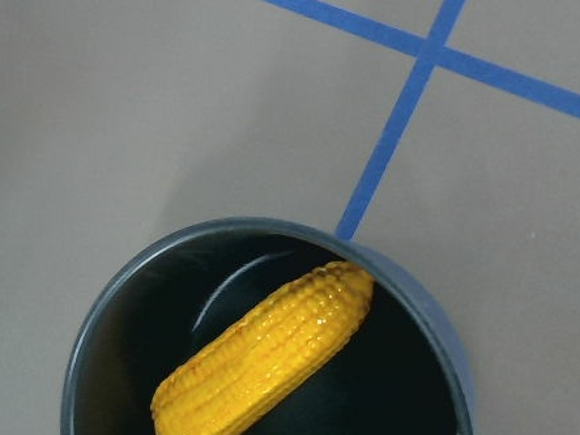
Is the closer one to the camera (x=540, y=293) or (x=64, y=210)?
(x=540, y=293)

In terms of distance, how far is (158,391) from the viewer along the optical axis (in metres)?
0.301

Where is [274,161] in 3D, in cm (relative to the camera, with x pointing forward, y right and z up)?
(32.4, -0.8, 3.0)

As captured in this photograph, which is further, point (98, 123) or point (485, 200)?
point (98, 123)

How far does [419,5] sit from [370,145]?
7.3cm

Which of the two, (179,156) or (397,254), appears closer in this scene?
(397,254)

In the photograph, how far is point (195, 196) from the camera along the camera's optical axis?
1.113 feet

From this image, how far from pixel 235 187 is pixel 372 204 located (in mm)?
77

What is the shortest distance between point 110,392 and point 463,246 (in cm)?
18.0

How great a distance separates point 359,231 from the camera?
306mm

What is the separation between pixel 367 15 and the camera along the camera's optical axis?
12.21 inches

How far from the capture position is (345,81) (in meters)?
0.313

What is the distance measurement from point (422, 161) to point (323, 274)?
7.5 cm

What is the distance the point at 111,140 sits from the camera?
1.182 feet

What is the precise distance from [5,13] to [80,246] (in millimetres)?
162

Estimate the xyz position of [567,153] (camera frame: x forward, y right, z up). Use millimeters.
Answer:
(275, 127, 29)

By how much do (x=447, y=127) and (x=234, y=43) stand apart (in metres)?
0.127

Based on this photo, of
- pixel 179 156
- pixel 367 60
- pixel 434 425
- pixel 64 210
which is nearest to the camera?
pixel 434 425

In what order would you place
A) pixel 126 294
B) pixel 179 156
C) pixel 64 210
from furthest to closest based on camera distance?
pixel 64 210
pixel 179 156
pixel 126 294

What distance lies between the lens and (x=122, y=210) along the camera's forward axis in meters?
0.356

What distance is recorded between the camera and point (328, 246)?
224 mm

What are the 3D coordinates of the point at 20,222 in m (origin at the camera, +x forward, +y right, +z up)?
(0.381, -0.170, -0.003)

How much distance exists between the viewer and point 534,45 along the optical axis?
0.282 meters
